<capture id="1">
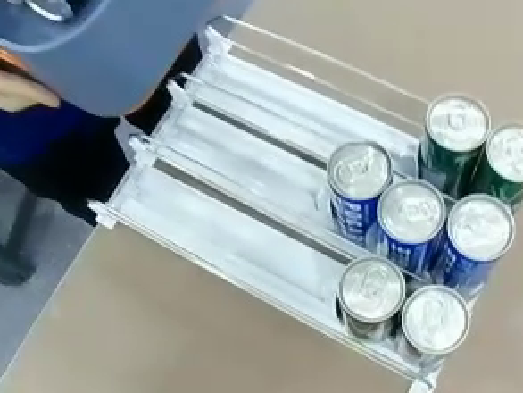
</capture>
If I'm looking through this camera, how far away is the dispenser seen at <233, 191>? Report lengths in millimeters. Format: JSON {"result_mm": 654}
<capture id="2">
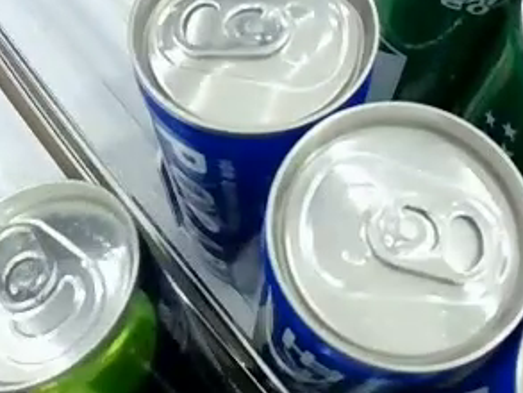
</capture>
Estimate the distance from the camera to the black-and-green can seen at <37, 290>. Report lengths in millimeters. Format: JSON {"result_mm": 117}
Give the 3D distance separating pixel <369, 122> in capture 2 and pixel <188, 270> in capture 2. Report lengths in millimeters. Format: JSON {"result_mm": 141}
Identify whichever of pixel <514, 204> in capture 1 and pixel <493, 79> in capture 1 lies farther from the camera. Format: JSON {"result": "pixel <493, 79> in capture 1"}
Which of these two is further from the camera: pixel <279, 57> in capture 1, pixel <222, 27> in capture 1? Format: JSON {"result": "pixel <222, 27> in capture 1"}
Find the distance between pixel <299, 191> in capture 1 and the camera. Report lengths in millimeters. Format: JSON {"result_mm": 641}
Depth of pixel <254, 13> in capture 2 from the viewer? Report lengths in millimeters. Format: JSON {"result_mm": 132}
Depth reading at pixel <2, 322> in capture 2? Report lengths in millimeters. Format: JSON {"result_mm": 118}
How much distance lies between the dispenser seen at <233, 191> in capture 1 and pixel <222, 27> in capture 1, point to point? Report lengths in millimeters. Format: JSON {"result_mm": 1276}
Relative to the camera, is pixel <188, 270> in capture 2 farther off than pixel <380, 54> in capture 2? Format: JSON {"result": true}
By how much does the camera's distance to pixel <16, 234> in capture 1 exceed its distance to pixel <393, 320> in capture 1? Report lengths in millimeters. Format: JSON {"result_mm": 1127}
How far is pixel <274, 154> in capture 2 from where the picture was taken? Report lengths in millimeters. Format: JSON {"result_mm": 130}
